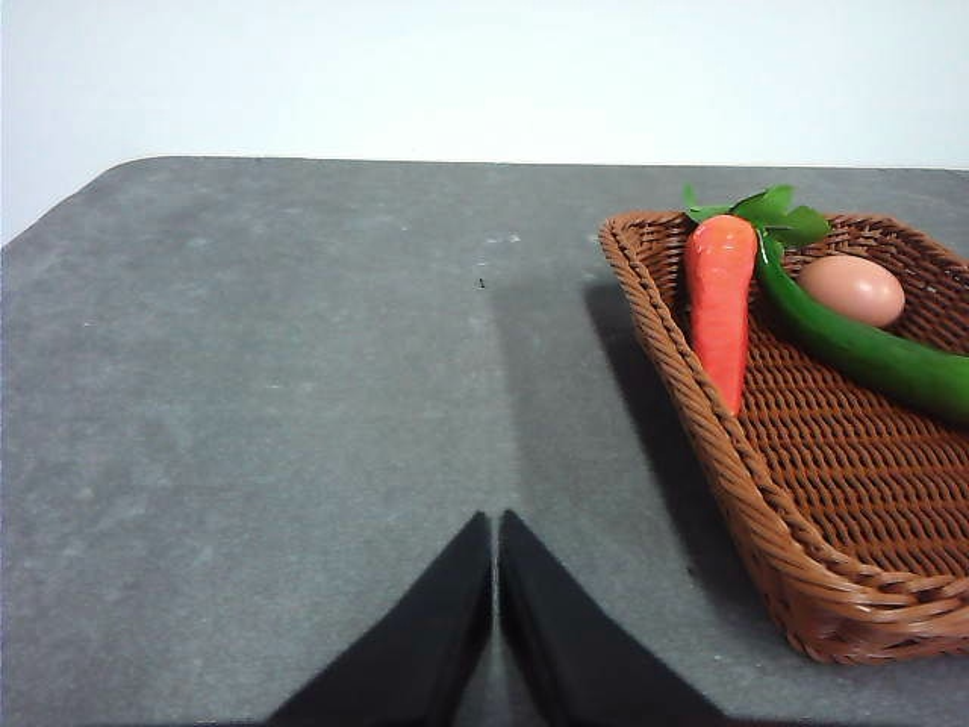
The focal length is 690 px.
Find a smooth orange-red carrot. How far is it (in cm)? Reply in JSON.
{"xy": [721, 302], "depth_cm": 35.2}
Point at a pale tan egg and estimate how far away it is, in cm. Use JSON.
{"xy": [853, 287], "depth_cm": 38.8}
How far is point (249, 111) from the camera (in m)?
0.666
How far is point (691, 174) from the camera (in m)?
0.703
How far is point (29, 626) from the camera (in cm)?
23.8
